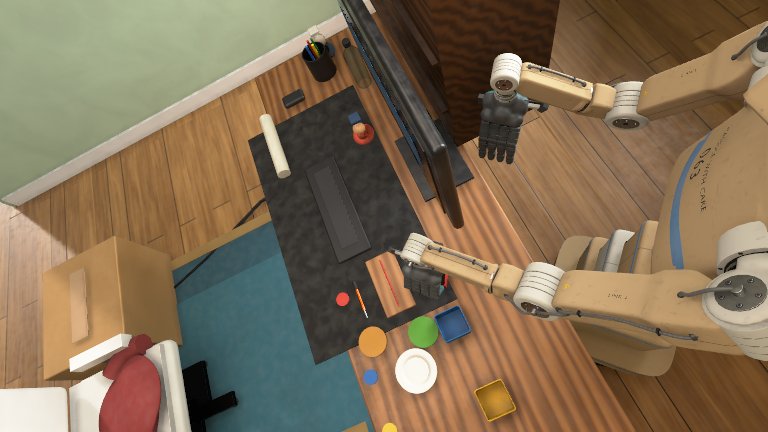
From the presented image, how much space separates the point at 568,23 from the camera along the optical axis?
247.9 cm

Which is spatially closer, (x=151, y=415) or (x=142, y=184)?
(x=151, y=415)

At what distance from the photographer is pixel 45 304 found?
221.1 cm

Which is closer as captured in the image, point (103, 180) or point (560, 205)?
point (560, 205)

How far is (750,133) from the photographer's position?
0.648 meters

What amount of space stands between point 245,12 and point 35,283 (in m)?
2.411

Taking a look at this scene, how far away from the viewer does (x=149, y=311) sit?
2236 mm

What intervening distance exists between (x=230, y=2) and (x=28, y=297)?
247.8cm

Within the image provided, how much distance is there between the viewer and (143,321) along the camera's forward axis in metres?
2.162

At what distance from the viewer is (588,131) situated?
220.5 cm

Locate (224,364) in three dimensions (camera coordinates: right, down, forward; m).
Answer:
(-0.891, 0.830, 2.250)

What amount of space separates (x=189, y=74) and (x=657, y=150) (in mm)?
2944

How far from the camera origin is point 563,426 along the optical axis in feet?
3.762

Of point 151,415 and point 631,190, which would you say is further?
point 631,190

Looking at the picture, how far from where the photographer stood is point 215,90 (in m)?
2.988

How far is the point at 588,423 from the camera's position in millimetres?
1134

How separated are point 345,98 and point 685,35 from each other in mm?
1982

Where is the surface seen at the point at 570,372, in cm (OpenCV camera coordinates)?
(55.1, 46.2, 118.9)

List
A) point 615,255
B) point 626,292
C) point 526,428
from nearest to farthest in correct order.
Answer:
point 626,292 < point 526,428 < point 615,255

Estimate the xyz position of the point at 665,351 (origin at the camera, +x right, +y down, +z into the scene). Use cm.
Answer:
(111.6, 53.7, 159.7)

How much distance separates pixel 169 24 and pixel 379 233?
205.8cm

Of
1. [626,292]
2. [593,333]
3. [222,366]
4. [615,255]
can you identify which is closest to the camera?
[626,292]

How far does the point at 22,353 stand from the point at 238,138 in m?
2.015
